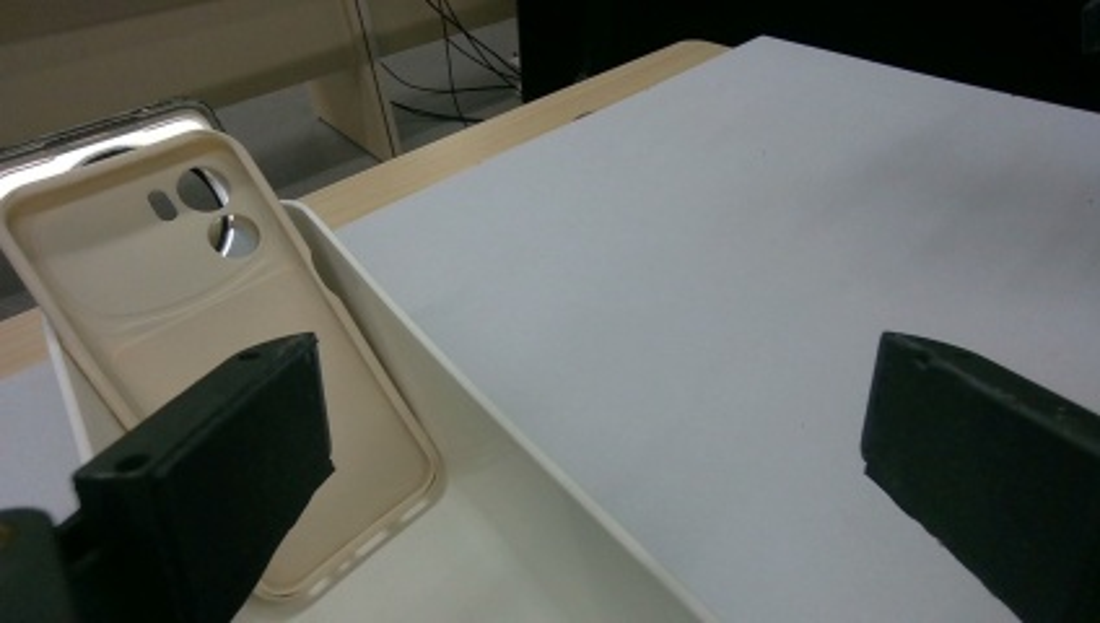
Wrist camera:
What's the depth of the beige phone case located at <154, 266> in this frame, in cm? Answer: Roughly 20.5 cm
